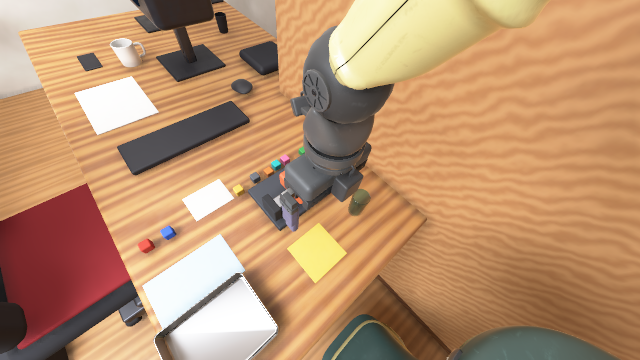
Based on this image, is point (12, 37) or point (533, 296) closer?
point (533, 296)

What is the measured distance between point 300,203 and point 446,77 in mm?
492

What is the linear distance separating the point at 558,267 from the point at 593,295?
0.263 feet

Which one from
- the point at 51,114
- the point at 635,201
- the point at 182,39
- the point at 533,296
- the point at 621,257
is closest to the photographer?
the point at 635,201

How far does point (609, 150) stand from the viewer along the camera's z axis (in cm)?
38.3

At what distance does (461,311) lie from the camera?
930 millimetres

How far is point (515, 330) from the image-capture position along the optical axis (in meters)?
0.285

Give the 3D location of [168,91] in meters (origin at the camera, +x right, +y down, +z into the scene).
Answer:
(-0.678, -0.396, 1.018)

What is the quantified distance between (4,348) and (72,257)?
0.264m

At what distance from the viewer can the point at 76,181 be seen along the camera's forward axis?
61.35 inches

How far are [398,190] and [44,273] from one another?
1.204 meters

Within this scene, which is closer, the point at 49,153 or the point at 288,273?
the point at 288,273

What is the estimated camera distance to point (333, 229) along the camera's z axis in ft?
2.409

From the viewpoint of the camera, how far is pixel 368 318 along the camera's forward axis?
1.051 metres

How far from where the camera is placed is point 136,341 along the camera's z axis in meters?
1.125

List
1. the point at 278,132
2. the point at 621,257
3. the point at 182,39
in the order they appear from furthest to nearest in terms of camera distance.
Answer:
the point at 182,39
the point at 278,132
the point at 621,257

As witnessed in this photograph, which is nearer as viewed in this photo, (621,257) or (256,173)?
(621,257)

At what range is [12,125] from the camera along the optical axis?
5.777 ft

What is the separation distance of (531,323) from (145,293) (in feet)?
3.649

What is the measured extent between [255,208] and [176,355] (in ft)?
1.315

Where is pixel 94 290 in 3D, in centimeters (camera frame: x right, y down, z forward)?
(-71.2, 34.9, 71.7)

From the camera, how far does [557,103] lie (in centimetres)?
40.0

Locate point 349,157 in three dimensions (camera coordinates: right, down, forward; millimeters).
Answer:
(32, -24, 245)
